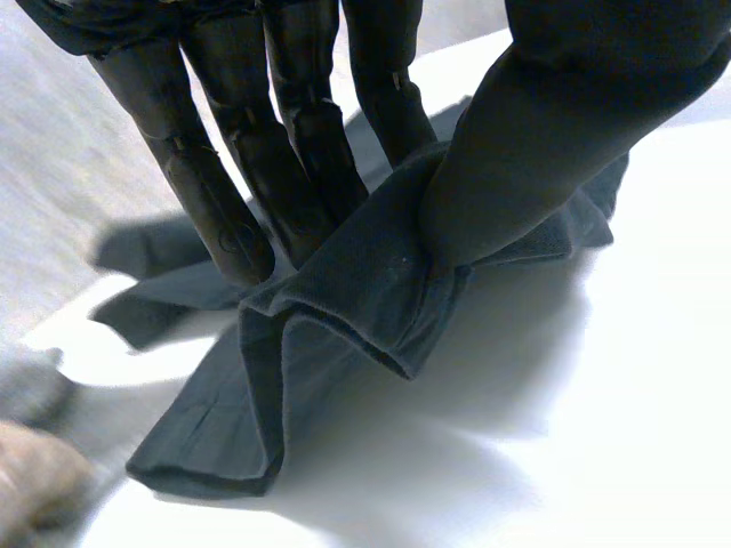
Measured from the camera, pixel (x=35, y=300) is 61 centimetres away.
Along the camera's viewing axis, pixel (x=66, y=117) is 61 centimetres out.
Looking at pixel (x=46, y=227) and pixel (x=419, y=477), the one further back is pixel (x=46, y=227).
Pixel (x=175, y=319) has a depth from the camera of 41 centimetres.
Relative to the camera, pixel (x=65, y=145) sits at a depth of 61 centimetres.
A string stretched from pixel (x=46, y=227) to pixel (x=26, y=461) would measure 50 centimetres.
